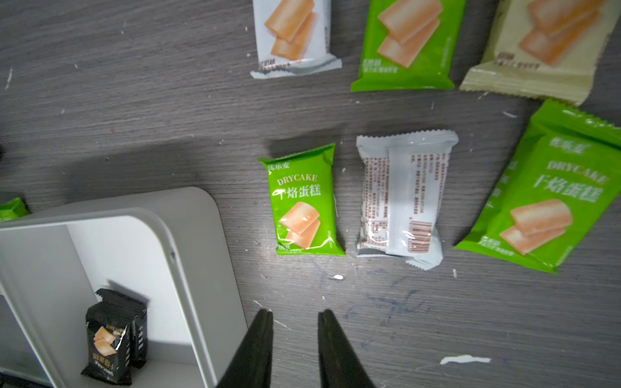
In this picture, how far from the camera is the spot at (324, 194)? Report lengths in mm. 145 millimeters
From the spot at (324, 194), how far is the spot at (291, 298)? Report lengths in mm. 100 millimeters
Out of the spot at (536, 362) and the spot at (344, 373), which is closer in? The spot at (344, 373)
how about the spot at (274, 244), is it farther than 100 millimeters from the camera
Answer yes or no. Yes
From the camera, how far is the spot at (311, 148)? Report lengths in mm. 153 millimeters
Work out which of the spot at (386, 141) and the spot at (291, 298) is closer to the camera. The spot at (386, 141)
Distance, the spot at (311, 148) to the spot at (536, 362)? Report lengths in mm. 215 millimeters
